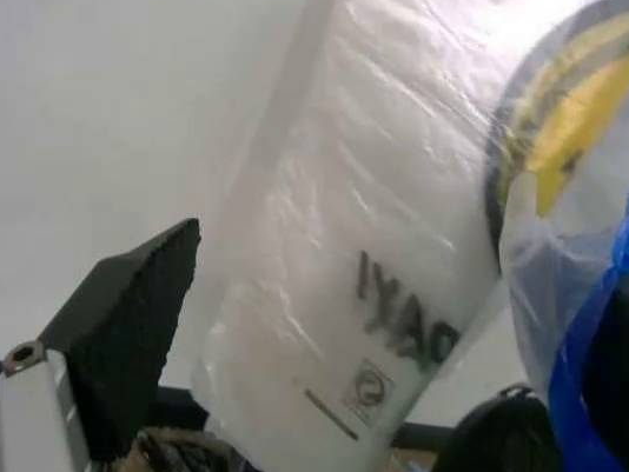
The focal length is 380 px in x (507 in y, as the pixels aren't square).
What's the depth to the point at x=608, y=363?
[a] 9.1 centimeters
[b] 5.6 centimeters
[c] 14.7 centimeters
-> [a] 9.1 centimeters
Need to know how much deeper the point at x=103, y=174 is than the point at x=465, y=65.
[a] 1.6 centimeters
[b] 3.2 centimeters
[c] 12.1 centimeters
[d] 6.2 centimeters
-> [d] 6.2 centimeters
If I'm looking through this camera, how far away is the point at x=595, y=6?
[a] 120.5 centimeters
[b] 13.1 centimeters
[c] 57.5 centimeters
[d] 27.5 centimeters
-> [b] 13.1 centimeters
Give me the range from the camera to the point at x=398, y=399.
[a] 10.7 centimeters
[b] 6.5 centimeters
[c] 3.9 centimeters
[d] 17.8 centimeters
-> [d] 17.8 centimeters
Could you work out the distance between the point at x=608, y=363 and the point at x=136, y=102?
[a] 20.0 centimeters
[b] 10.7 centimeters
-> [a] 20.0 centimeters
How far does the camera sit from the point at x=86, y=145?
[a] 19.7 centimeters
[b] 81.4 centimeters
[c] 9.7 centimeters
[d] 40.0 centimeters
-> [a] 19.7 centimeters
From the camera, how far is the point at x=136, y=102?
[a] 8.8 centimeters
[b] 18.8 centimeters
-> [b] 18.8 centimeters
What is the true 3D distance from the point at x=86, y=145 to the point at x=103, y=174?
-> 1.6 centimeters.
